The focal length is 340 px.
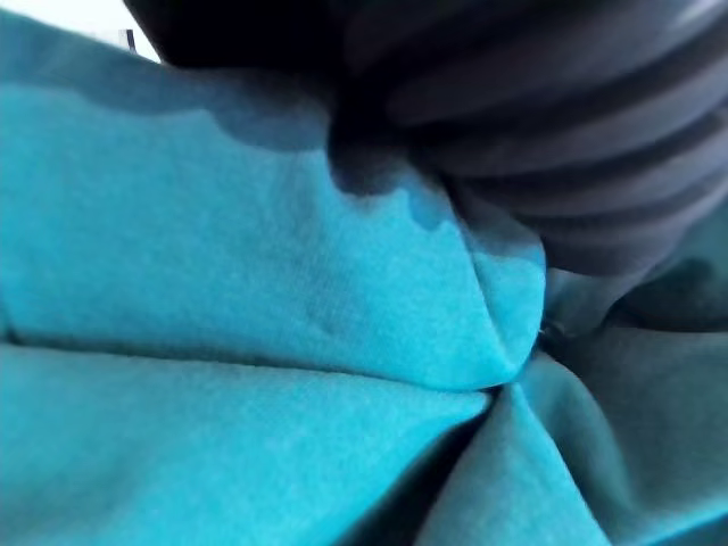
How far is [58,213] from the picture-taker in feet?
0.23

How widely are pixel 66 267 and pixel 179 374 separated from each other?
32 millimetres

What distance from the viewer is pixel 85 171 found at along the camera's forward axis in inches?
2.81

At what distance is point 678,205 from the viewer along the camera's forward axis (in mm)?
74

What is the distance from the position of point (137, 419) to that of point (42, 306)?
1.28 inches

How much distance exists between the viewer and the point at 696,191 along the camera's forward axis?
0.07 meters

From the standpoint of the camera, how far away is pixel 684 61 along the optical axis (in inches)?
2.00

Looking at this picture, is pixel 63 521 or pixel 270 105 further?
pixel 270 105

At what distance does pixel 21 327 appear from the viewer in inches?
2.84

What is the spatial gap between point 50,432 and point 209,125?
0.07 metres

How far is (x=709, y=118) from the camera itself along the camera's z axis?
61mm

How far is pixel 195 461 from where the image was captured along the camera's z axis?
6.5cm

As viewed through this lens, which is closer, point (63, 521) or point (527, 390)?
point (63, 521)

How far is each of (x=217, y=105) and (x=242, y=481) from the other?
7.9 centimetres

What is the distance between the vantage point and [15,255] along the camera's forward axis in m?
0.07

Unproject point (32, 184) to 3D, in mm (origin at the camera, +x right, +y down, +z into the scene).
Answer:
(-69, -20, 69)

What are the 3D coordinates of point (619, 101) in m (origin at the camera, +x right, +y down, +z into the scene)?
(0.039, -0.029, 0.055)

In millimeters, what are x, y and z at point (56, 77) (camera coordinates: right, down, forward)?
(-64, -42, 69)

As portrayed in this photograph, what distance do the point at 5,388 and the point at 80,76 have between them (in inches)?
2.47
